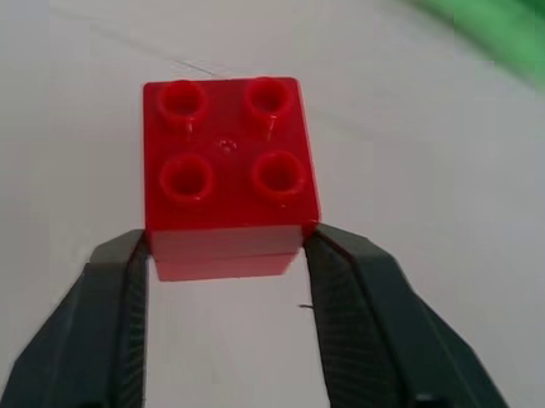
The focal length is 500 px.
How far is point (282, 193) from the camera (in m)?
0.087
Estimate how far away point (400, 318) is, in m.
0.064
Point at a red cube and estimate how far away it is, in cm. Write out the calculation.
Position in the image: (229, 176)
Edges: (144, 182), (314, 175)
Apparent size = sqrt((314 - 144)^2 + (182 - 175)^2) = 170 px
Real size: about 3.1 cm
Depth = focal length * real size / apparent size = 500 * 3.1 / 170 = 9.1 cm
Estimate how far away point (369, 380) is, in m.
0.066
